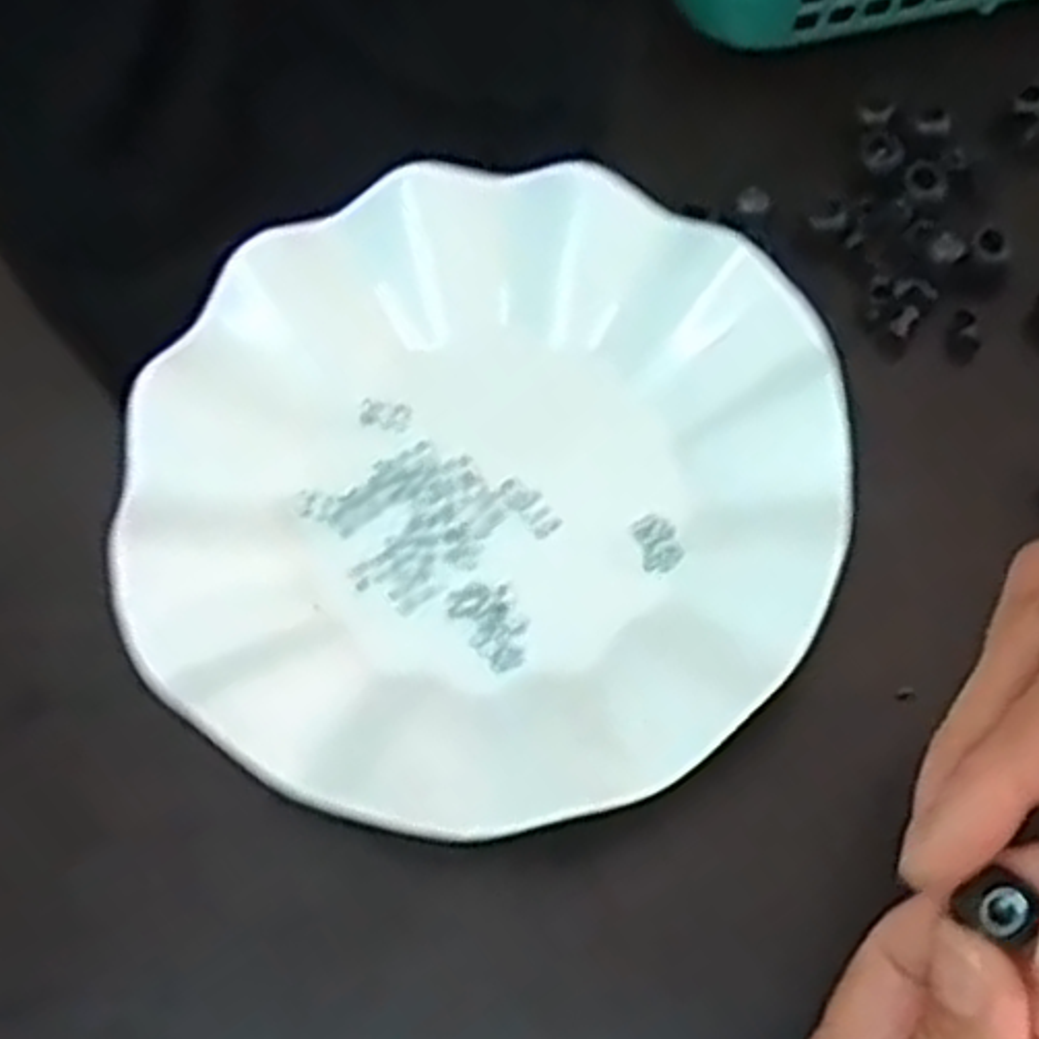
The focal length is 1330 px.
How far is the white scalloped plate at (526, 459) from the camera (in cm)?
35.7
